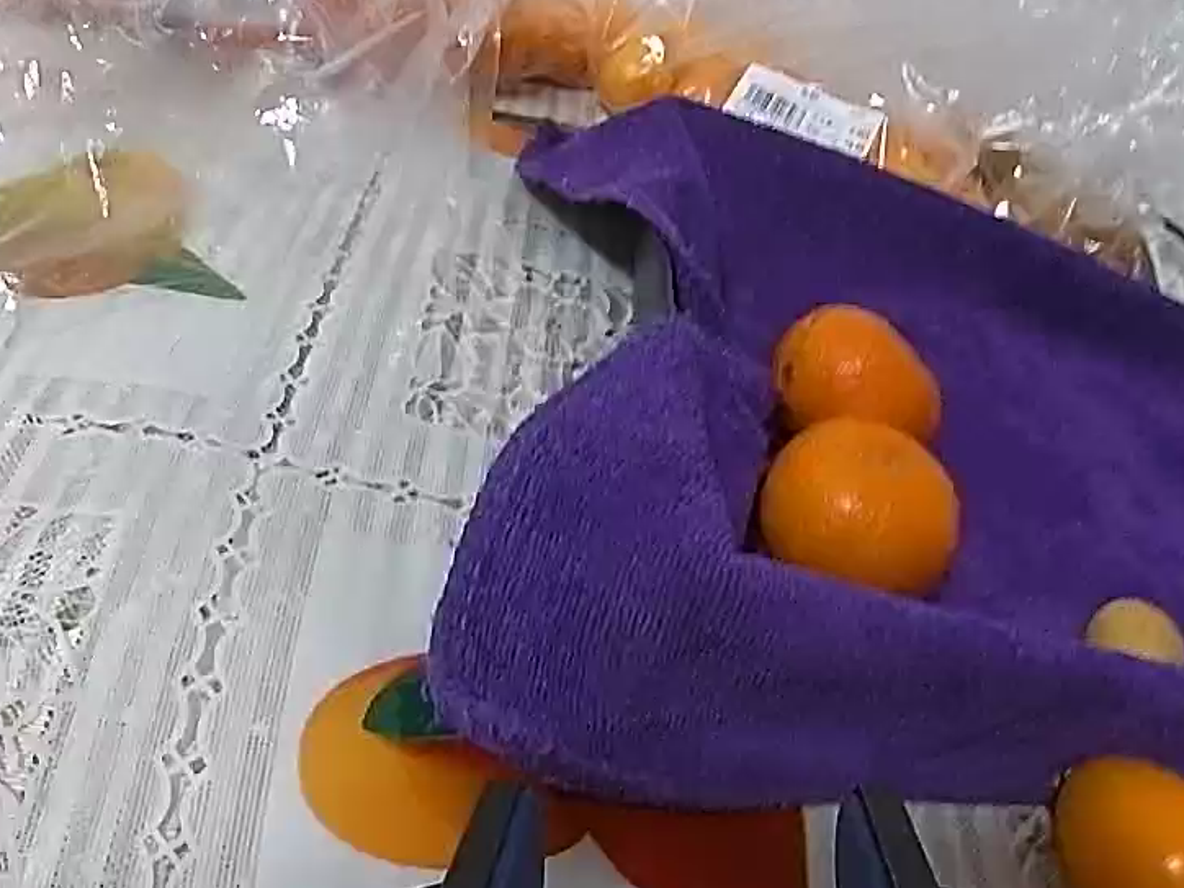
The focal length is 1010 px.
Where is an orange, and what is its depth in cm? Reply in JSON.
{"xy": [854, 501], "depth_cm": 18.8}
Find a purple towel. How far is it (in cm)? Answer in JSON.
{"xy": [618, 641], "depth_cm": 15.0}
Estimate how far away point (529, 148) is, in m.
0.307
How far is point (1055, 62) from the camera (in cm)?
39.3
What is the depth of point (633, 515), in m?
0.153
